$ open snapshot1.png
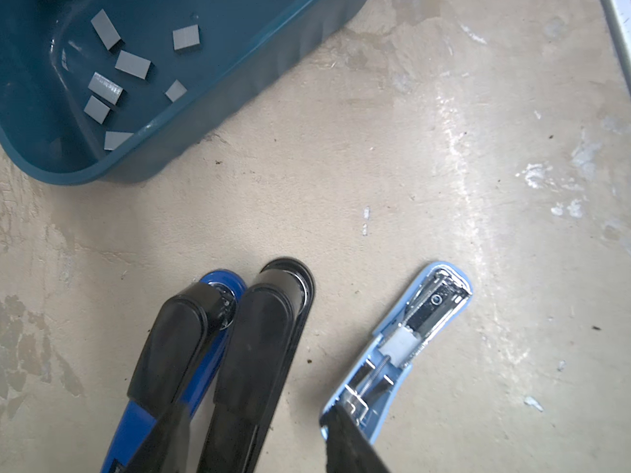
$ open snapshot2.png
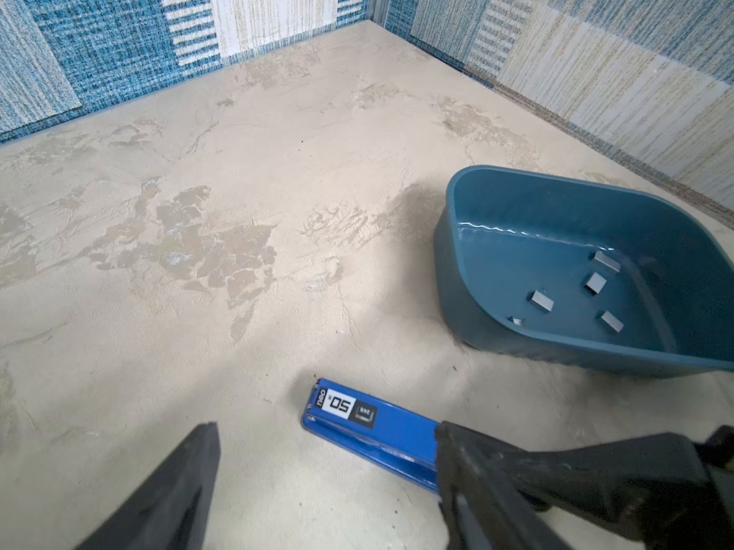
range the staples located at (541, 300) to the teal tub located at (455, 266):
123 mm
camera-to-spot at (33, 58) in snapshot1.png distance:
194 mm
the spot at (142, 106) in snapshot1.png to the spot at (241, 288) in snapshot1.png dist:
136 mm
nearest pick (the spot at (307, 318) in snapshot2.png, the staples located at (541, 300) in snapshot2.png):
the spot at (307, 318) in snapshot2.png
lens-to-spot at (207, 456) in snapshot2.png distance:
82 mm
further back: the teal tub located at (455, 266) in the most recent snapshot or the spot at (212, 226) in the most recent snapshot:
the spot at (212, 226) in the most recent snapshot
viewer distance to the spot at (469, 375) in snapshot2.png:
275 mm
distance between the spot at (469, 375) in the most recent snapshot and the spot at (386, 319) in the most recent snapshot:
79 mm
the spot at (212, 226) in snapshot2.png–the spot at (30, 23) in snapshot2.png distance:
291 mm
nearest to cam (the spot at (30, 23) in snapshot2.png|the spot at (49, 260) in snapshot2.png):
the spot at (49, 260) in snapshot2.png
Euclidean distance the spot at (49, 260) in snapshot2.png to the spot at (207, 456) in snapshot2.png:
289 mm
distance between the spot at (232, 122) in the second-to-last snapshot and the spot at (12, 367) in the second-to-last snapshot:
242 mm
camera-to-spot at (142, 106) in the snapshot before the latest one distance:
208 mm
